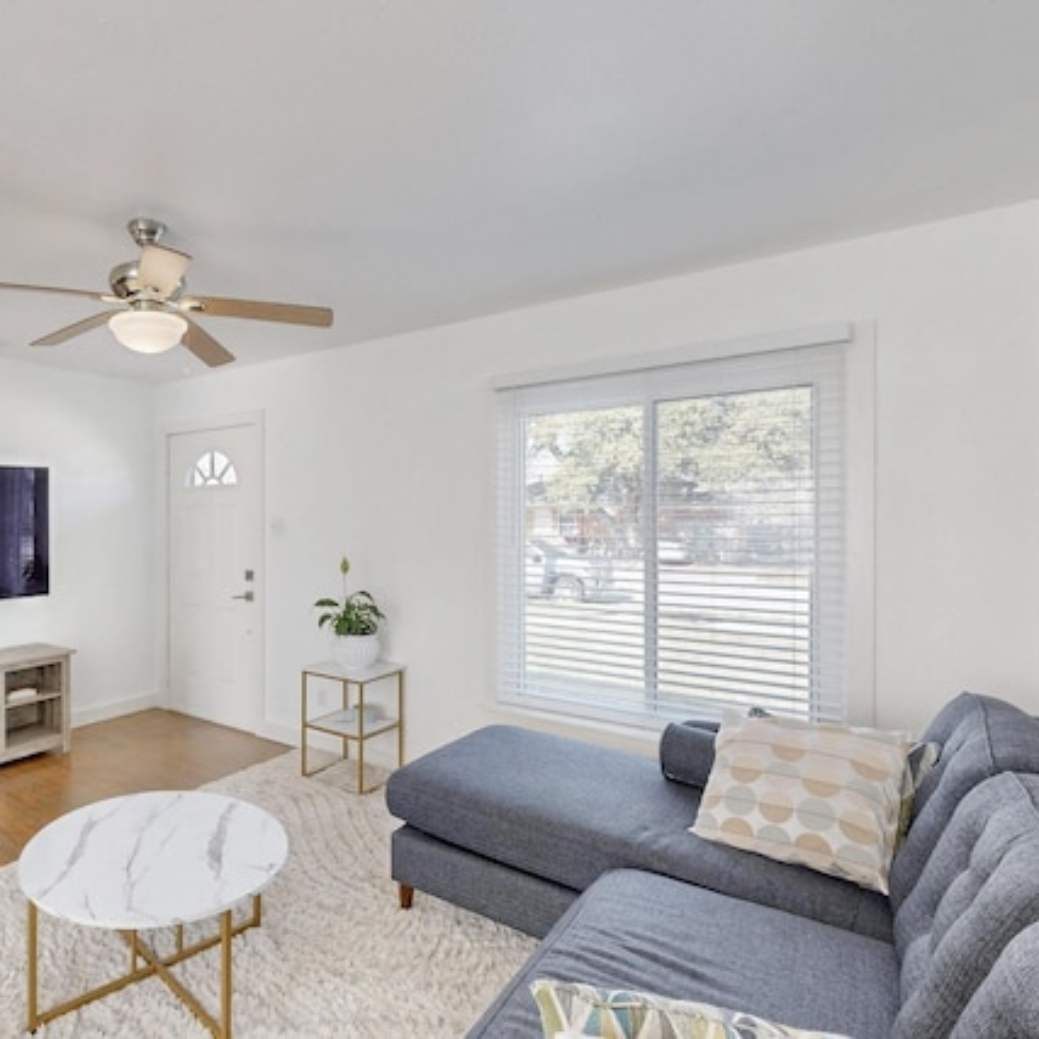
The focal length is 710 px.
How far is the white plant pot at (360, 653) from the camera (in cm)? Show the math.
Edges: (333, 651), (381, 651)
Physical size ≈ 25.4 cm
Size in pixels = 381 − 333 = 48 px
Depth = focal length × physical size ÷ size in pixels = 710 × 25.4 ÷ 48 = 375.7 cm
